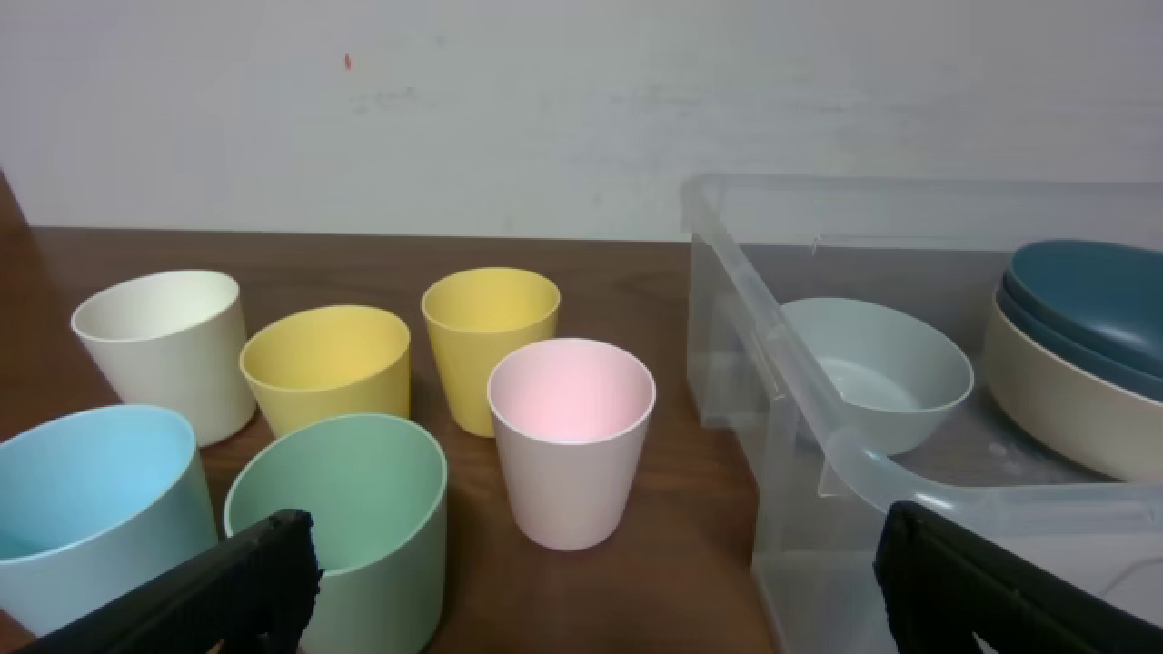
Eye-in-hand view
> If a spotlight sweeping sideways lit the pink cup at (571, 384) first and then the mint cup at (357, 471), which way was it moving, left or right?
left
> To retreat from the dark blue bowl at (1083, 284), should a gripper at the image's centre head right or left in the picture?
left
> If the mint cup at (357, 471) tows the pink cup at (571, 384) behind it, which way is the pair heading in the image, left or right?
left
